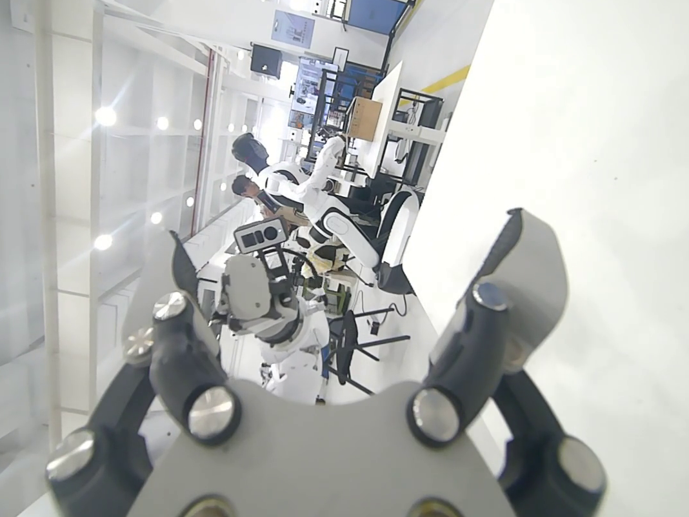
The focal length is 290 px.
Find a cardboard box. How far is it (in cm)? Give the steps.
Position in the image: (364, 110)
Edges: (357, 137), (367, 98)
Size in the image = √((367 − 357)² + (137 − 98)²) = 40 px
Physical size ≈ 22.1 cm
Depth = focal length × physical size / size in the image = 290 × 22.1 / 40 = 160.2 cm
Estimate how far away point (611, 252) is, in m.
0.23
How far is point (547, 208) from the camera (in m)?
0.30
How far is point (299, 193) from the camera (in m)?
1.82
